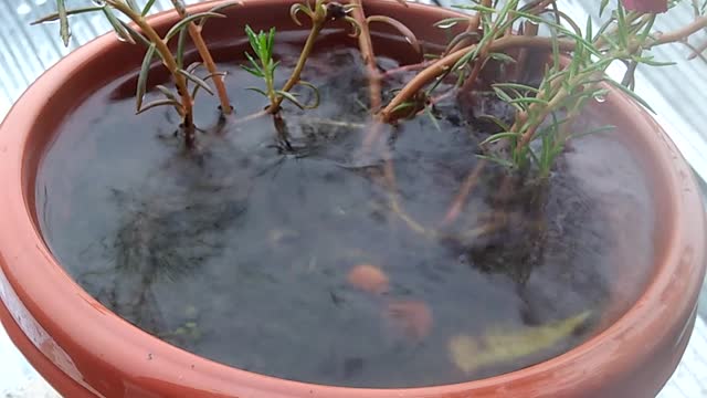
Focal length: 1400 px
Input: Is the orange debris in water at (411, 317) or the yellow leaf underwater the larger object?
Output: the yellow leaf underwater
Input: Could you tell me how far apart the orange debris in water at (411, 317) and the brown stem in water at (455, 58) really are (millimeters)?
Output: 105 mm
